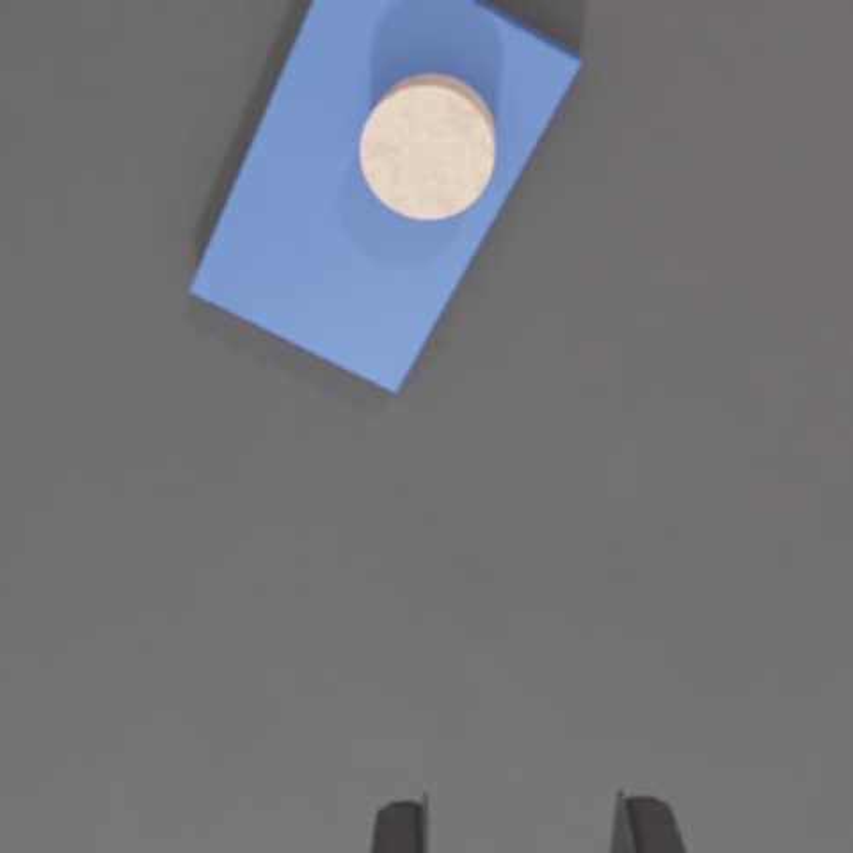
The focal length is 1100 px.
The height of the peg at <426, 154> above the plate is 0.5 inches.
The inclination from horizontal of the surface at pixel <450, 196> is 0 deg.
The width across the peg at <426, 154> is 1.1 inches.
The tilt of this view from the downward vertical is 29 deg.
